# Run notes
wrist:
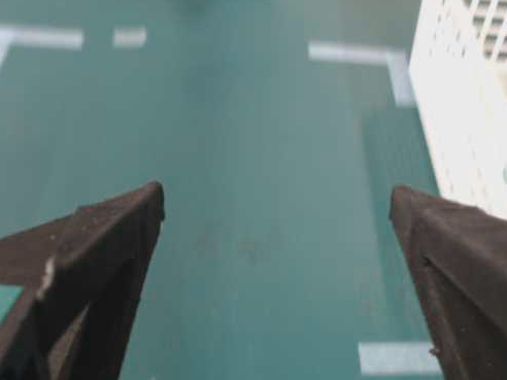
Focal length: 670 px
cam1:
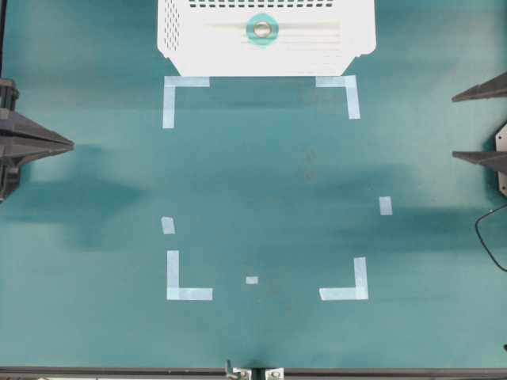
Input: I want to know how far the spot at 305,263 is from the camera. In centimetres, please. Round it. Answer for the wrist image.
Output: Maybe 42 centimeters.
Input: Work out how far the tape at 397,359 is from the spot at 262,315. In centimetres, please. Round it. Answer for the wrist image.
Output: Roughly 8 centimeters in a straight line.
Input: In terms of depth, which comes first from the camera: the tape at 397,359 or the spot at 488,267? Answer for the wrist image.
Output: The spot at 488,267, I think.
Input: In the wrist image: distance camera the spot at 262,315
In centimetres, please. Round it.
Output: Approximately 40 centimeters.
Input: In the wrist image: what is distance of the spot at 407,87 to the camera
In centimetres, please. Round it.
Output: 56 centimeters or so.
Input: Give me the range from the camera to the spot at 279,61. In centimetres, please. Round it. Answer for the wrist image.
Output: Approximately 57 centimeters.
